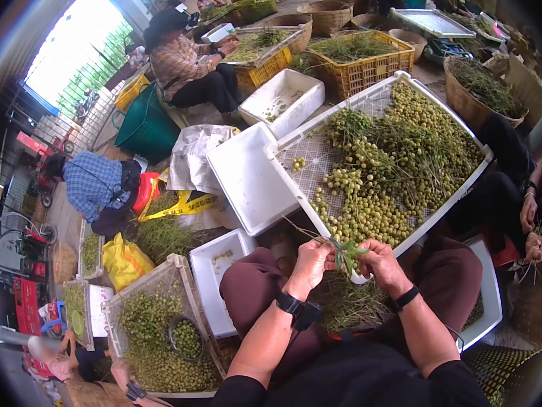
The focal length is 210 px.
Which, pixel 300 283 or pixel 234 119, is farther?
pixel 234 119

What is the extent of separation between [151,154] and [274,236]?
126.2cm

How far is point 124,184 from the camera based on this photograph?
102.7 cm

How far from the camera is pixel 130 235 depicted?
1.18 metres

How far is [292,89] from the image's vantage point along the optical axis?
125.0cm

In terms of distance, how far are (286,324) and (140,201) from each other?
1199 millimetres

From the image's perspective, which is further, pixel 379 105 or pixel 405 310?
pixel 379 105

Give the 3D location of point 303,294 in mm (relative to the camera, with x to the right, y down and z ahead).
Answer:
(68, 194, 413)

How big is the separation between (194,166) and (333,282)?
86.3 centimetres

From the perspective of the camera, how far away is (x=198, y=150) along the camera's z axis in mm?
1009

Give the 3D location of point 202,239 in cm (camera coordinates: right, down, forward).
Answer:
(-39.9, 20.4, 114.9)

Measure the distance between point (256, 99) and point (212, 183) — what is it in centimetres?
58.9

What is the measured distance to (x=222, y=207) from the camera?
1180mm

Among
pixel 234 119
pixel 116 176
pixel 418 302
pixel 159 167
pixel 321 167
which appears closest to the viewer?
pixel 418 302

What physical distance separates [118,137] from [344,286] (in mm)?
1817

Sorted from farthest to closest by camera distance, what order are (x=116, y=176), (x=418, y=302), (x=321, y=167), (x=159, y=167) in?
1. (x=159, y=167)
2. (x=116, y=176)
3. (x=321, y=167)
4. (x=418, y=302)

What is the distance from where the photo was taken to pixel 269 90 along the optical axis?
1195 millimetres

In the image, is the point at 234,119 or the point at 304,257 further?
the point at 234,119

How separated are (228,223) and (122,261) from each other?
0.67 meters

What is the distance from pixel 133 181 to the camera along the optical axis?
3.630 feet

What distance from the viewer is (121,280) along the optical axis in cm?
87.4

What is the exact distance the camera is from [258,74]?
1.28 metres

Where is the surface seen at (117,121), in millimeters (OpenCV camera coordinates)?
(-2709, -1470, 2699)
